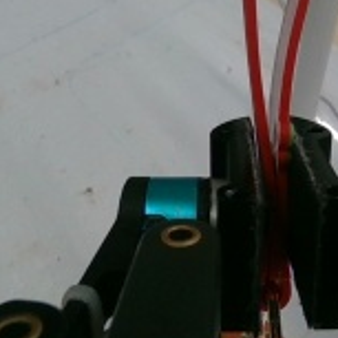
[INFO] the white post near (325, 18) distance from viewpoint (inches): 10.3
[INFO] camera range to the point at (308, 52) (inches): 11.3
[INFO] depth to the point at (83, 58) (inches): 16.5
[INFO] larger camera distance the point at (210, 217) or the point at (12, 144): point at (12, 144)
